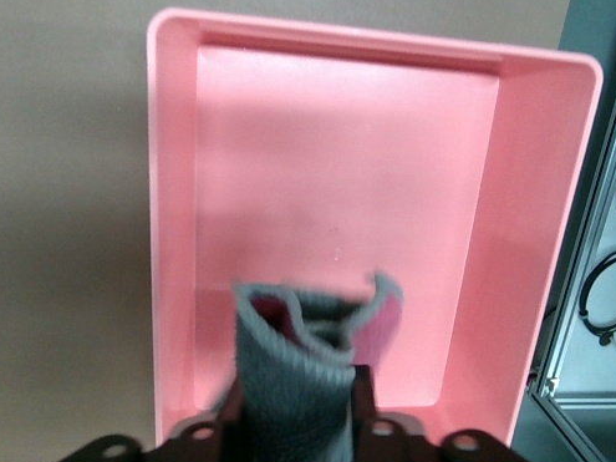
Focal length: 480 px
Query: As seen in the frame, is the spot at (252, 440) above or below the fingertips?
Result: Below.
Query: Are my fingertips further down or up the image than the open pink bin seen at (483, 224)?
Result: Down.
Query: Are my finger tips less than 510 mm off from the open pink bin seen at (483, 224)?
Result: Yep.
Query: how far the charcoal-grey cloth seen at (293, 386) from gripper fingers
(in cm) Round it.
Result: 4 cm.
